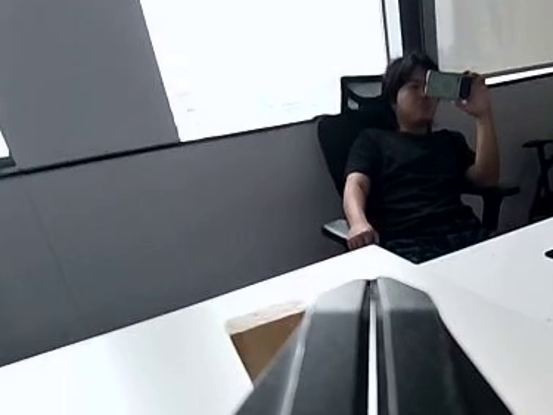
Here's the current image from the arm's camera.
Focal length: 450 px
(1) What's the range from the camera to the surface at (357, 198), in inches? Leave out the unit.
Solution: 48.9
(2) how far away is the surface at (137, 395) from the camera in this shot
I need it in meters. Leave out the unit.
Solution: 0.523
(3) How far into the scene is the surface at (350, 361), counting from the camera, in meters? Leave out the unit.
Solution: 0.065
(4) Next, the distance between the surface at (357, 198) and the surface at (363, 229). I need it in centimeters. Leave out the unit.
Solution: 17.0
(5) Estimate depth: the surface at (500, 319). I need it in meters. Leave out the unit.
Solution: 0.457
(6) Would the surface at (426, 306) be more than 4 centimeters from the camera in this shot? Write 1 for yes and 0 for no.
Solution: 1
